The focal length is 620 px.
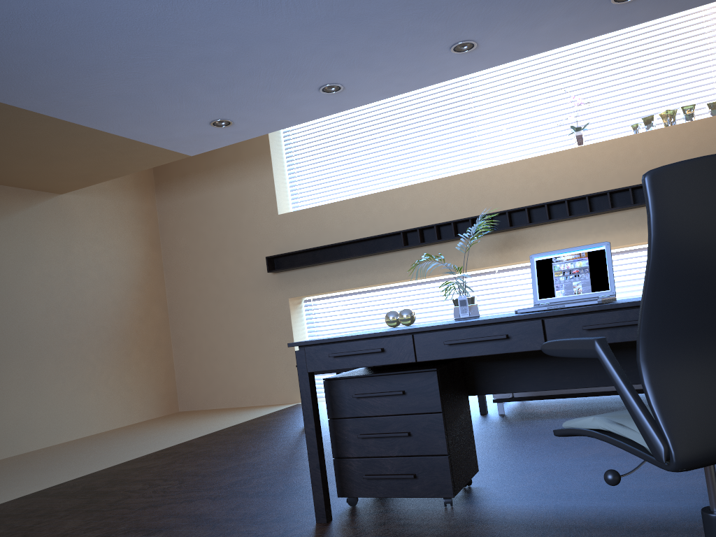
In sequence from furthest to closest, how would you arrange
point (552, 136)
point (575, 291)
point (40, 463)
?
point (552, 136)
point (40, 463)
point (575, 291)

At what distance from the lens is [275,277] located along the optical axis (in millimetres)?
8402

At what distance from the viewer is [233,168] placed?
8695mm

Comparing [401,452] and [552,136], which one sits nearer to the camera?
[401,452]

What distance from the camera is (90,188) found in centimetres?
822

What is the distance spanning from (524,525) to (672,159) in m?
5.04

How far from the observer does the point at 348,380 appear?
319 centimetres

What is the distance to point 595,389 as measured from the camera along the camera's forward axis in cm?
504

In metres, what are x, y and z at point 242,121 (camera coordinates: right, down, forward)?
(-1.12, -1.58, 6.00)

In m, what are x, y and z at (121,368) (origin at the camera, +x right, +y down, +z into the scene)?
(-3.15, 1.12, 8.24)

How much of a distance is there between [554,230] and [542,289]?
13.2ft

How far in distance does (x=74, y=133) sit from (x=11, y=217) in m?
2.04

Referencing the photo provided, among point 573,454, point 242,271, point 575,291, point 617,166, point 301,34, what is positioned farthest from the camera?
point 242,271

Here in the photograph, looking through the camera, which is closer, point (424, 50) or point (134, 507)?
point (134, 507)

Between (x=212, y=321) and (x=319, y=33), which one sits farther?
(x=212, y=321)

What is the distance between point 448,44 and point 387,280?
3382 millimetres

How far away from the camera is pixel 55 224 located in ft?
25.1

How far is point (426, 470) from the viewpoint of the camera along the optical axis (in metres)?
3.01

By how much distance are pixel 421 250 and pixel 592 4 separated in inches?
139

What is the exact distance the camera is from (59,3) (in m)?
3.63

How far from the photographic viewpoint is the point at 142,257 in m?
8.89

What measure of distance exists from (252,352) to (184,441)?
97.1 inches

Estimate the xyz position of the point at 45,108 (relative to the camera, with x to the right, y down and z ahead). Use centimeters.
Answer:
(-257, -145, 509)
